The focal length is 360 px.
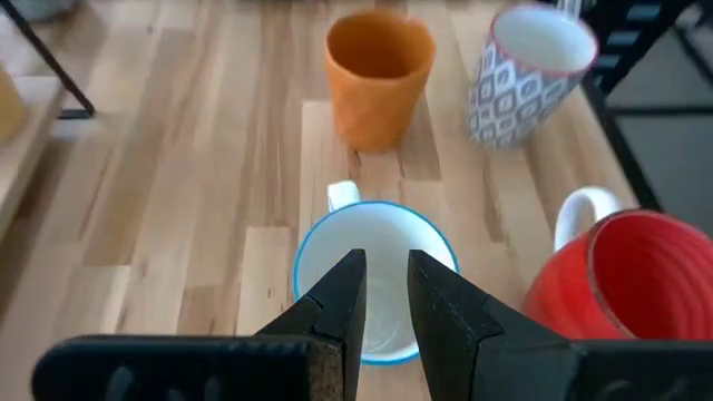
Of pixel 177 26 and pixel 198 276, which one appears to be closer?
pixel 198 276

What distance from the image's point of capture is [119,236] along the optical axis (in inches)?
11.62

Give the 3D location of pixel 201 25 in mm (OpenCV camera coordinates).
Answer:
(-189, -214, 428)

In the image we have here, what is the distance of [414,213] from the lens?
0.200 m

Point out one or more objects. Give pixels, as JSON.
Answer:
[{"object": "blue-rimmed mug", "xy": [373, 280]}]

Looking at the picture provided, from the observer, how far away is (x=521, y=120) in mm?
314

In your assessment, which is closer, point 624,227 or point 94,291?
point 624,227

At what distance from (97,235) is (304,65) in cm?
26.3

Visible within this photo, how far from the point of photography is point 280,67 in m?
0.400

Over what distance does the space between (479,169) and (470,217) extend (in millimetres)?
55

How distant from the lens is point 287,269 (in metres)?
0.290

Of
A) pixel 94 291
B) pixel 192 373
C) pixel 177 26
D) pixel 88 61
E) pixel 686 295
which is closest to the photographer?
pixel 192 373

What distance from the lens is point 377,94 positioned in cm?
27.3

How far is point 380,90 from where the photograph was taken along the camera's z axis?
269 mm

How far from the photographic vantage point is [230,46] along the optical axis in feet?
1.354

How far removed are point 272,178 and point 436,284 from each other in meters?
0.271

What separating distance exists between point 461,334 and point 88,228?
0.335 meters

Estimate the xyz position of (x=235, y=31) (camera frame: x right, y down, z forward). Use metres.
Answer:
(-0.146, -0.204, 0.425)
